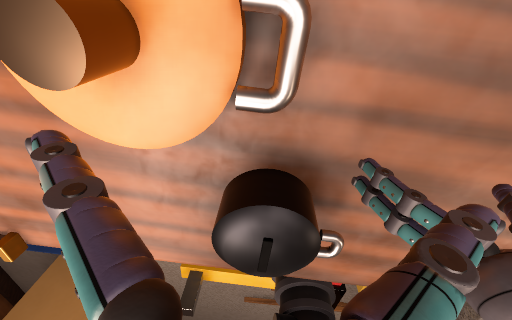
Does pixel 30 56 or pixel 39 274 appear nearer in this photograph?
pixel 30 56

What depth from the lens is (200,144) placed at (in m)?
0.205

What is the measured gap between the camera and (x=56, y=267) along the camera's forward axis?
53.45 inches

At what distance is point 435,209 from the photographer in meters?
0.115

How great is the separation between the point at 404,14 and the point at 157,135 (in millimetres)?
189

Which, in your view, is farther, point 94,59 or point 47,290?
point 47,290

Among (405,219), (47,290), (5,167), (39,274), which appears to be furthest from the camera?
(39,274)

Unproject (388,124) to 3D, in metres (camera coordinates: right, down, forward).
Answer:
(0.107, -0.029, 0.182)

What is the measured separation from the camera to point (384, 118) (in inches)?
7.08

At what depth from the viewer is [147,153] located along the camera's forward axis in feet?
0.702

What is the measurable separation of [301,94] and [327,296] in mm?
464

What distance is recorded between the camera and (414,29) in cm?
14.6

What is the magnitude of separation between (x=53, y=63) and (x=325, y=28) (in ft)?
0.497

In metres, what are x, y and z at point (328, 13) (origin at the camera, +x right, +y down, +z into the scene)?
(0.047, -0.094, 0.145)

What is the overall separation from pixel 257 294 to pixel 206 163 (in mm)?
1903

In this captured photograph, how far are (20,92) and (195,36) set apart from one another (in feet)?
0.557

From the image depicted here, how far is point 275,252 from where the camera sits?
0.622ft

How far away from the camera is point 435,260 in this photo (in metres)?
0.054

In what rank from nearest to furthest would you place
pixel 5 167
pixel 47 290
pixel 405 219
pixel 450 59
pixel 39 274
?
pixel 405 219 → pixel 450 59 → pixel 5 167 → pixel 47 290 → pixel 39 274

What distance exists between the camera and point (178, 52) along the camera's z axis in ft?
0.466

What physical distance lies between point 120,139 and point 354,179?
183mm

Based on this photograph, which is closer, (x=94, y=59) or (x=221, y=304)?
(x=94, y=59)

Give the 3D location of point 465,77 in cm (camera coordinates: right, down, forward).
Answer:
(14.9, -5.8, 16.0)
